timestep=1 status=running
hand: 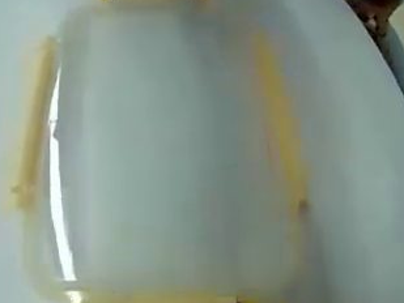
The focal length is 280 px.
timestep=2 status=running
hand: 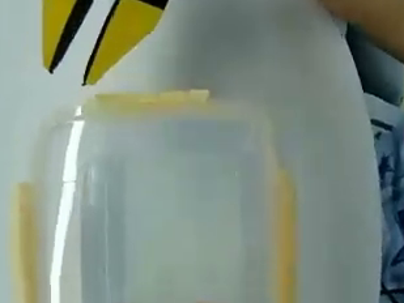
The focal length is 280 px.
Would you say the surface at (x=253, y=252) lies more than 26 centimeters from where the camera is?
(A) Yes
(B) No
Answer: (B)
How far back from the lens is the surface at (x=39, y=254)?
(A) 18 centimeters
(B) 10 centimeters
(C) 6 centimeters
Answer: (A)
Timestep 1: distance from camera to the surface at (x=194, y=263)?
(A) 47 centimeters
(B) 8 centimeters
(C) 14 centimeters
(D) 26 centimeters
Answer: (C)
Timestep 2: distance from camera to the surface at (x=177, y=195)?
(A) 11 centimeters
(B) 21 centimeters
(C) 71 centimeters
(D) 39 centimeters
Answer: (B)
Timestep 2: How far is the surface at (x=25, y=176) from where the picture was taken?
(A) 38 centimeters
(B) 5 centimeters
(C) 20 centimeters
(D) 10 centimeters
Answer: (C)
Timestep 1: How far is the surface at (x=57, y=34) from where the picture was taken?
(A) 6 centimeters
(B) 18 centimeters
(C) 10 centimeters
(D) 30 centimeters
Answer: (B)
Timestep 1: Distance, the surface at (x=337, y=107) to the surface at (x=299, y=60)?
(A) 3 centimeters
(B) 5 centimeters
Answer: (B)
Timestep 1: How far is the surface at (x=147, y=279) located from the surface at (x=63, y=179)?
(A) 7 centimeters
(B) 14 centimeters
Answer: (A)
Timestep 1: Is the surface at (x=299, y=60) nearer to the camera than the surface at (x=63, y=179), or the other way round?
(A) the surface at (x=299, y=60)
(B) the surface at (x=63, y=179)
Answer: (B)
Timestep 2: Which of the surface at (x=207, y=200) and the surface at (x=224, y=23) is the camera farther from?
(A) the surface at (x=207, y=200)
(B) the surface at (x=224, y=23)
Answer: (B)
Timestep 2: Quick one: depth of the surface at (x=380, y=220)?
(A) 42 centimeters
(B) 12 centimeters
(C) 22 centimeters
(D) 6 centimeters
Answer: (C)
